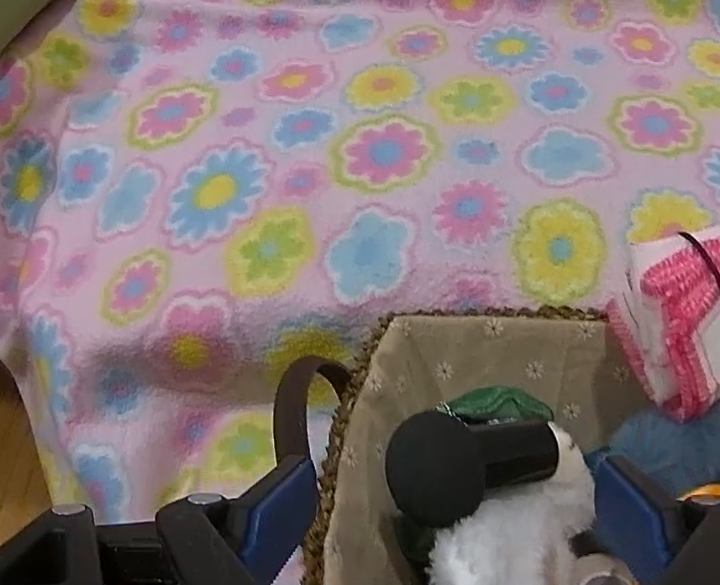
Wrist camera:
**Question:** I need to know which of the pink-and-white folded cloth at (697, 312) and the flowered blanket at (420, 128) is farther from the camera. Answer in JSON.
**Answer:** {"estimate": "flowered blanket"}

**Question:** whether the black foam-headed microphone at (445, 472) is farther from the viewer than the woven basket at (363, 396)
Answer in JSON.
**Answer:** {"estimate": false}

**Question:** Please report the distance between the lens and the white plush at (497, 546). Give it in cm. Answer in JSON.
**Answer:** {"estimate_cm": 18.2}

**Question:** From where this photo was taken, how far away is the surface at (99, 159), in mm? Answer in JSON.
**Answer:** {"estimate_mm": 427}

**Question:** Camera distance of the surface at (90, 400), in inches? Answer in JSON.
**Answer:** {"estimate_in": 13.8}

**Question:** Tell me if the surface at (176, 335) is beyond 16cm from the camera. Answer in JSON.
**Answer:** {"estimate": true}

